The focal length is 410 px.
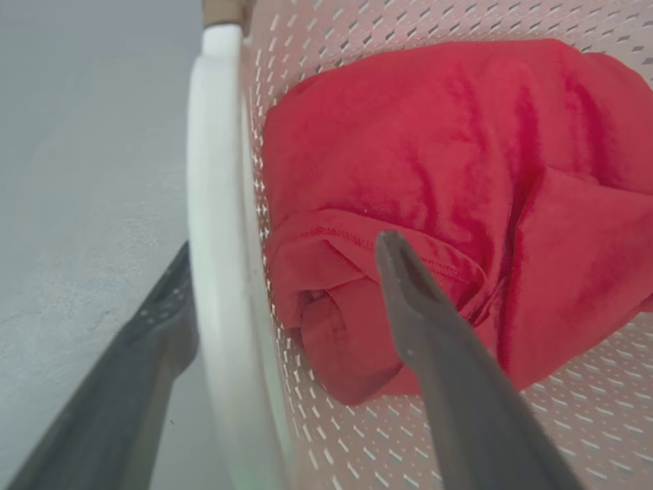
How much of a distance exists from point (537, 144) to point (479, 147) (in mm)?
31

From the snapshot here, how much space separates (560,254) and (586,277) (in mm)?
16

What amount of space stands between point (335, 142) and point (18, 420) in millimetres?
235

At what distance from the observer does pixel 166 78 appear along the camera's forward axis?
242mm

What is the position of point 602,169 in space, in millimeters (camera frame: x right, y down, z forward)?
(152, -42, 230)

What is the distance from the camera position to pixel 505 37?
23.3 cm

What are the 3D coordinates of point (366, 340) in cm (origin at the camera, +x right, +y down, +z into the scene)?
(2.0, 4.9, 22.1)

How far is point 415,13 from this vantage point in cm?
19.6

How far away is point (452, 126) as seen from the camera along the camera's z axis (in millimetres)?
226

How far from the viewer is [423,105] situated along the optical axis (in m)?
0.225

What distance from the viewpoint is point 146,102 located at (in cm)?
23.9

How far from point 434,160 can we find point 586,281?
99 mm

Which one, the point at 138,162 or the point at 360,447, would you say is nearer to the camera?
the point at 360,447

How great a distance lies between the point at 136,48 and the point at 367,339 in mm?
220

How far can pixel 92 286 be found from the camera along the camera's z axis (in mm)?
227

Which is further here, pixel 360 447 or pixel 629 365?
pixel 629 365

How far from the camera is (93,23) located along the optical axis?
239 mm

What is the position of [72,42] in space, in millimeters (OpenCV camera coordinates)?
(-156, -124, 237)

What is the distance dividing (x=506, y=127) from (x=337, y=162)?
0.096 metres

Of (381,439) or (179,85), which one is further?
(179,85)

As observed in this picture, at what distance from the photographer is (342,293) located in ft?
0.732
